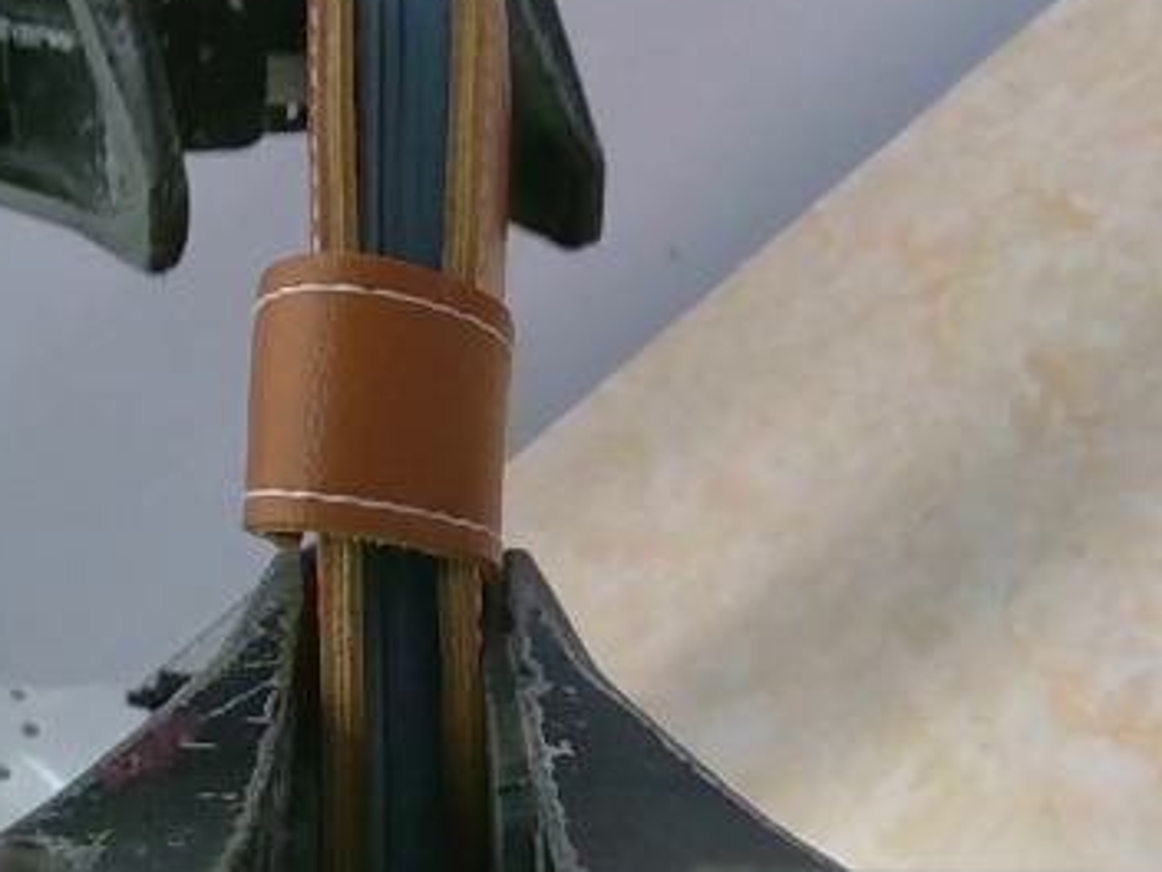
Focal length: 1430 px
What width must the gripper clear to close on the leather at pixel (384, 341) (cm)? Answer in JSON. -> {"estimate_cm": 2.1}
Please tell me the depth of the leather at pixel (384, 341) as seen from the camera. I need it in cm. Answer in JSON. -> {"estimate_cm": 11.5}
